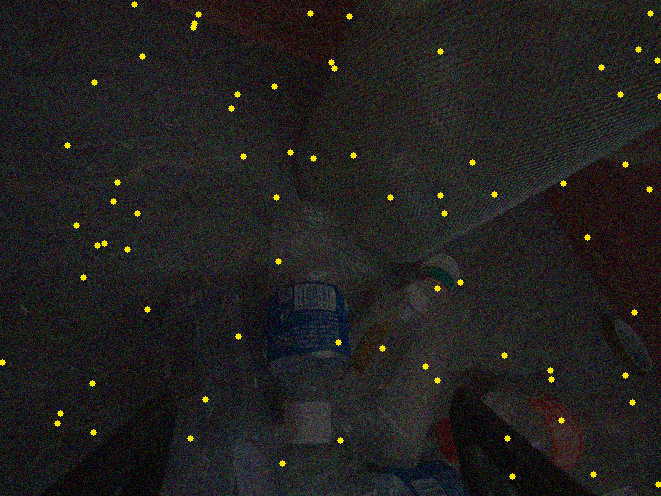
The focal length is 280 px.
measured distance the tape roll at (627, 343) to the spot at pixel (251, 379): 68 cm.
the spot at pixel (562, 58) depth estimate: 15 cm.
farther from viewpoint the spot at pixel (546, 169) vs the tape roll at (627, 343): The tape roll at (627, 343).
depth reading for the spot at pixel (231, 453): 14 cm.
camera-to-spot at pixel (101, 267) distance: 19 cm.
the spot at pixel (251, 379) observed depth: 16 cm.
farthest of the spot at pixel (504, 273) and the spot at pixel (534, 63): The spot at pixel (504, 273).
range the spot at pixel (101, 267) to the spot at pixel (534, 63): 29 cm.
